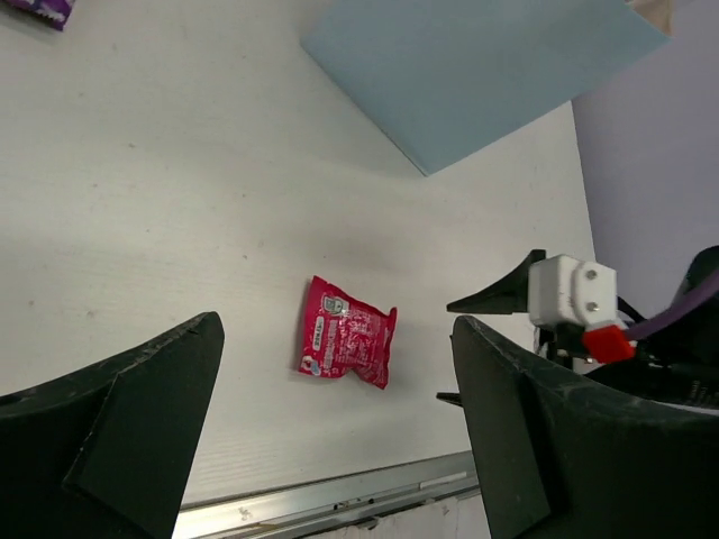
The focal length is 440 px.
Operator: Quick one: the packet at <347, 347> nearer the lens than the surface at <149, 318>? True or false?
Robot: False
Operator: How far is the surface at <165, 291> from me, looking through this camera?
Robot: 33.1cm
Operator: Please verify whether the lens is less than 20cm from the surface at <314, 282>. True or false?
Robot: False
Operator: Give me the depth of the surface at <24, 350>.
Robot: 27.3cm
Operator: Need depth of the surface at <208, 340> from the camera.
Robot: 13.7cm
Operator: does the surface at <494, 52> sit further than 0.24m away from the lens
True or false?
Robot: True
